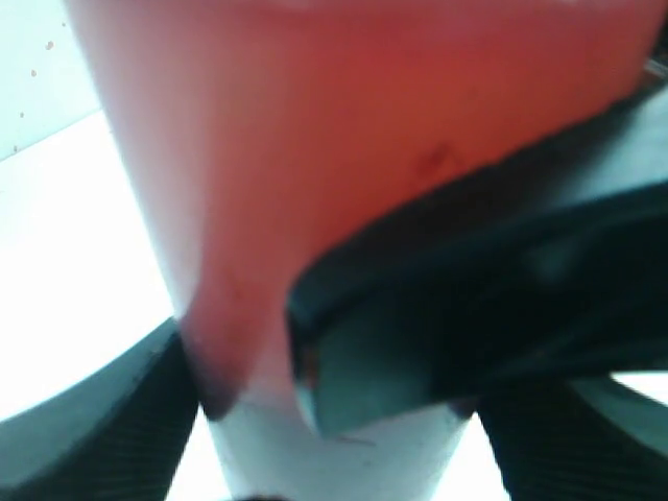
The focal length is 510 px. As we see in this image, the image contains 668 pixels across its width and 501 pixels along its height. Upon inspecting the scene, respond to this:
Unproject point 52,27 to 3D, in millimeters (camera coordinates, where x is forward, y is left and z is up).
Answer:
(404, 218, 156)

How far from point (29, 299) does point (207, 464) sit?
169 mm

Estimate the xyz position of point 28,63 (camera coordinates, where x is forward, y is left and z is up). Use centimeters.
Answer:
(40.2, 23.5, 12.7)

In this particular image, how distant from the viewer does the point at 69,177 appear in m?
0.436

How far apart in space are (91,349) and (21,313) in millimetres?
57

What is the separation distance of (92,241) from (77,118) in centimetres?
15.7

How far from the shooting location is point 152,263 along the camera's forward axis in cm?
37.5

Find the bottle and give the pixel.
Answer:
(314, 125)

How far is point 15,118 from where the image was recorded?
418 mm

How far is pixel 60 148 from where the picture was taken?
18.23 inches

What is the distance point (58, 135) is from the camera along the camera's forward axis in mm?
476

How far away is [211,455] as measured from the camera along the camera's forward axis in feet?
0.914

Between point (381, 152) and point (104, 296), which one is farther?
point (104, 296)

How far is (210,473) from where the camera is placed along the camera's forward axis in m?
0.271

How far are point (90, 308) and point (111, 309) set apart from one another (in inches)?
0.52

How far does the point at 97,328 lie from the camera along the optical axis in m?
0.330

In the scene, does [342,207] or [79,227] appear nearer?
[342,207]

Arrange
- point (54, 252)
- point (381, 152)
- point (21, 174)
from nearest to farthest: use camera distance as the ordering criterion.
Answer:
point (381, 152) < point (54, 252) < point (21, 174)
